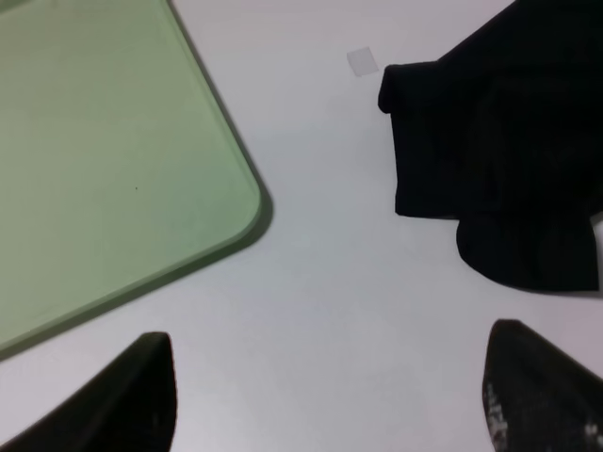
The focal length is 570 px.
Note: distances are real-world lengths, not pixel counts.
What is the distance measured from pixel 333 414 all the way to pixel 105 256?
0.199 metres

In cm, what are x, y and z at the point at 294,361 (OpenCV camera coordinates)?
(-0.4, 8.8, 36.6)

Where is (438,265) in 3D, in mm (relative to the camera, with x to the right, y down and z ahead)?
(91, 28, 382)

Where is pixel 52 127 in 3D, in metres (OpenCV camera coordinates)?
(-0.211, -0.081, 0.490)

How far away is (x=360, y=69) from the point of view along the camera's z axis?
1.566ft

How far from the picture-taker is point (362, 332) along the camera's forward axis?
36.8cm

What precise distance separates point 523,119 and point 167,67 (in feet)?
0.977

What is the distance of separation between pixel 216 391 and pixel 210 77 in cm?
27.0

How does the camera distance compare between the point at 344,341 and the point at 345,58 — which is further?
the point at 345,58

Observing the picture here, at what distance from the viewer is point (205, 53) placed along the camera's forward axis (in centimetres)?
51.3

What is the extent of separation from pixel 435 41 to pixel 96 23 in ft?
1.034

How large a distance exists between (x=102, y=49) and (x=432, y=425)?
42.5 cm

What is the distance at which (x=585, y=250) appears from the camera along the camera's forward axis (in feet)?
1.202

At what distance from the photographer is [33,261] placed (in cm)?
42.8

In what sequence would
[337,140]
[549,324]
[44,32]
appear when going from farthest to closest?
[44,32]
[337,140]
[549,324]

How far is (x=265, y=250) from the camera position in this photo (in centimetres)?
40.8

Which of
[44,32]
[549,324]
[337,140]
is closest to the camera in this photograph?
[549,324]

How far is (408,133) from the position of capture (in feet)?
1.403

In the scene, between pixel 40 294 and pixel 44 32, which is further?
pixel 44 32

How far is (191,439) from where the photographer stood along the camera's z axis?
0.352m

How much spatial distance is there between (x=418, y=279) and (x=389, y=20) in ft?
0.805

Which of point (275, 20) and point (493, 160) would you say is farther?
point (275, 20)

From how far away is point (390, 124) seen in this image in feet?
1.462
